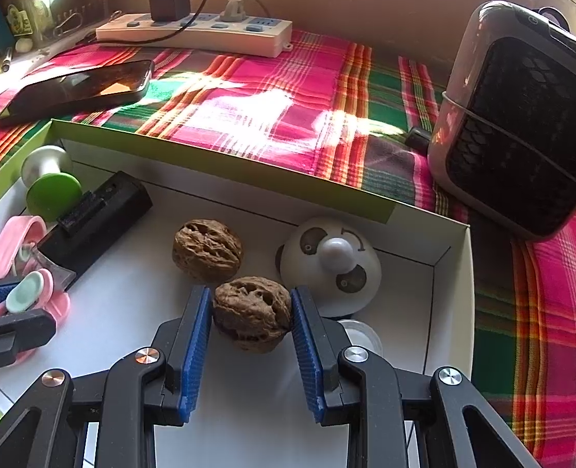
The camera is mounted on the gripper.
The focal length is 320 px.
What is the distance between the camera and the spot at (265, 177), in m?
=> It's roughly 0.14 meters from the lens.
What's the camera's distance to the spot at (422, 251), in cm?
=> The camera is 15 centimeters from the spot at (422, 251).
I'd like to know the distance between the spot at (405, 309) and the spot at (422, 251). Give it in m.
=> Looks like 0.03 meters.
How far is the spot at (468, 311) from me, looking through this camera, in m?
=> That's 0.10 meters.
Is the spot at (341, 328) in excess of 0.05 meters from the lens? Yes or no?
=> yes
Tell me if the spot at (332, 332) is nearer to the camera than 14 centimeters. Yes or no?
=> yes
